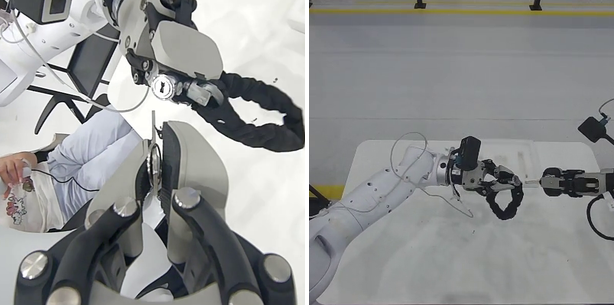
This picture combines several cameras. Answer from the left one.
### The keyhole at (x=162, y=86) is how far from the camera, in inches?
6.4in

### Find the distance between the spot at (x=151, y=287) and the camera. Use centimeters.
53.1cm

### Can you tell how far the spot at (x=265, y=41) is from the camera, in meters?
0.447m

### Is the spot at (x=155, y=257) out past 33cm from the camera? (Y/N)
Y

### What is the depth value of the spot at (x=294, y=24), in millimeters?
383mm

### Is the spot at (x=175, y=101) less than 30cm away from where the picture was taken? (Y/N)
Y

